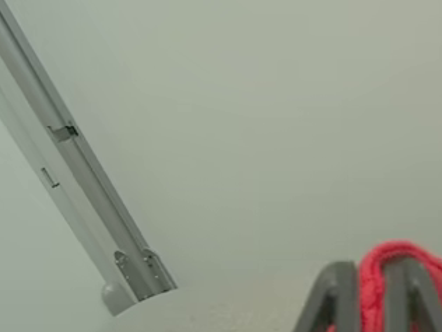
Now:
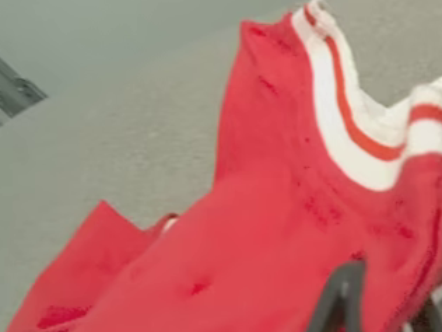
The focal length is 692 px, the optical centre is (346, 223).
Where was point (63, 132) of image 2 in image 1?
[214, 328]
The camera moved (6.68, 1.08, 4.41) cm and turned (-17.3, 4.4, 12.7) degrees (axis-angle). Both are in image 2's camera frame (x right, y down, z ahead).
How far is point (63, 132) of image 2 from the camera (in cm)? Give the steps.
Same point in image 1: (214, 328)
Lens distortion: small
Without the rotation = (214, 328) rotated by (17.3, -4.4, -12.7) degrees = (163, 152)
Shift in x = 163 - 63 = 100 px
Pixels from centre = 163 - 346 = -183 px
Depth = (focal length * move right - pixels from centre * move ahead) / shift = (692 * 6.68 - (-183) * 4.41) / 100 = (4622.56 - (-807.03)) / 100 = 5429.59 / 100 = 54.3 cm
